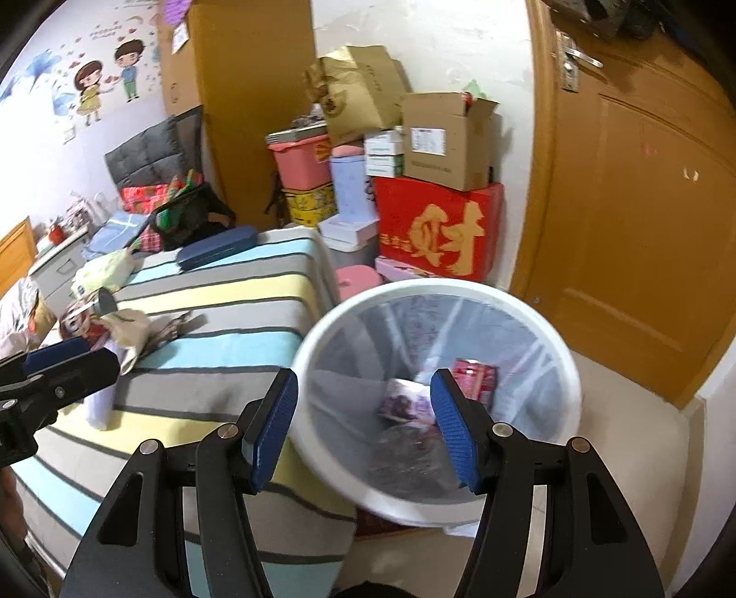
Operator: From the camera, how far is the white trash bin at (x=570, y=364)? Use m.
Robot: Around 0.189 meters.
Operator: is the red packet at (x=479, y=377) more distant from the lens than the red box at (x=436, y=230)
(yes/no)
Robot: No.
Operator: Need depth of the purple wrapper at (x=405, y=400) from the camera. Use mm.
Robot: Around 316 millimeters.
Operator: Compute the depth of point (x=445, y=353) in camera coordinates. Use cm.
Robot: Around 33.6 centimeters.
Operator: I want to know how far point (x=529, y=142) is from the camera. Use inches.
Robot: Around 23.8 inches.
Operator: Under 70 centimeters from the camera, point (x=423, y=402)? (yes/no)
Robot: Yes.
